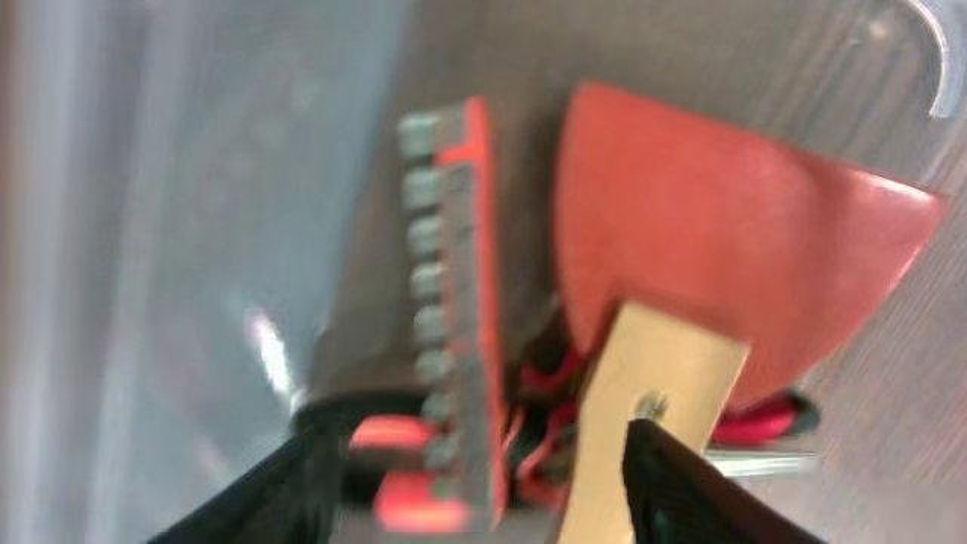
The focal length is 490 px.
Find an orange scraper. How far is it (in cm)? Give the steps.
Location: (710, 227)
Edge pixels: (553, 206), (873, 313)
Apparent size = sqrt((873 - 553)^2 + (313 - 206)^2) = 337 px
Actual size ≈ 8.3 cm
Distance = focal length * actual size / apparent size = 490 * 8.3 / 337 = 12.1 cm
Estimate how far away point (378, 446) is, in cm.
15.2
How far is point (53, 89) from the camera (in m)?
0.176
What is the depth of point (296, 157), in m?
0.166
